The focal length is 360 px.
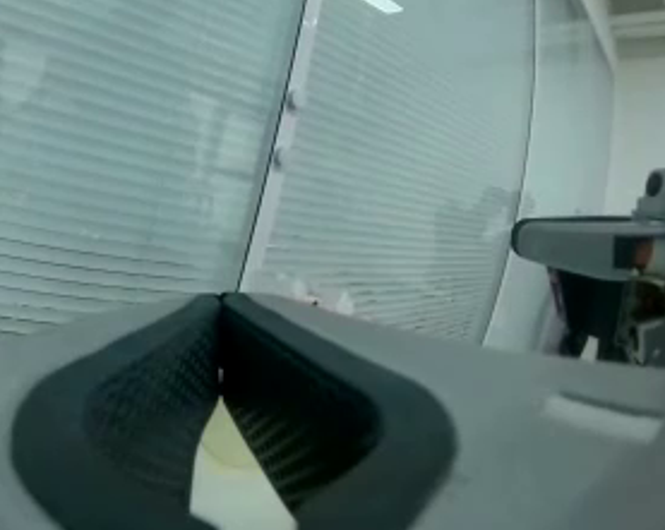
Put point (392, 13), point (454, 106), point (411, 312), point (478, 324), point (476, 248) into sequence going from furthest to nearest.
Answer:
point (478, 324) → point (476, 248) → point (411, 312) → point (454, 106) → point (392, 13)

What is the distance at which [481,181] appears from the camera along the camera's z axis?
42.92 inches

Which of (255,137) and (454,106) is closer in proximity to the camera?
(255,137)

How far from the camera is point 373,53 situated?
2.097 feet

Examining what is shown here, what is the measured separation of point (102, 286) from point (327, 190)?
1.352 ft

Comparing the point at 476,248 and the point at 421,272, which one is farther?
the point at 476,248

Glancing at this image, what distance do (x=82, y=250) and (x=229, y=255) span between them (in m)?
0.225

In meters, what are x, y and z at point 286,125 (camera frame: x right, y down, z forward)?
(-0.066, -0.217, 0.545)

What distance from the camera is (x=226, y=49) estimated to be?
0.443 metres

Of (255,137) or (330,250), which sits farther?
(330,250)

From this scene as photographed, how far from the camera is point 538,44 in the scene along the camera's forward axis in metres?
1.253

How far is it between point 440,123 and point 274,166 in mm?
506

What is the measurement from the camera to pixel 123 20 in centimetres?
33.1

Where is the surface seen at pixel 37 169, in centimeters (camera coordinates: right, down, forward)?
(-35.4, -9.2, 33.7)

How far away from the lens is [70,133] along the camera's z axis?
0.348 metres

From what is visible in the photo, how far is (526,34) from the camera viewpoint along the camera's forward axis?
1155 mm

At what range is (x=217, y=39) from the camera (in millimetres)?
427

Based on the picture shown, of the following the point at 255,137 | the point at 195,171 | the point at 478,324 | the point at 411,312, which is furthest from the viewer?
the point at 478,324

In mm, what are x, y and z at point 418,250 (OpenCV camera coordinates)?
(213, -31, 944)

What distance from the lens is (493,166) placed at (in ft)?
3.707

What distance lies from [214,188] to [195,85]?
0.158 m

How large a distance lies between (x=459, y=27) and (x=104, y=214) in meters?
0.952

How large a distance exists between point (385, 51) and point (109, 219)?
0.609m
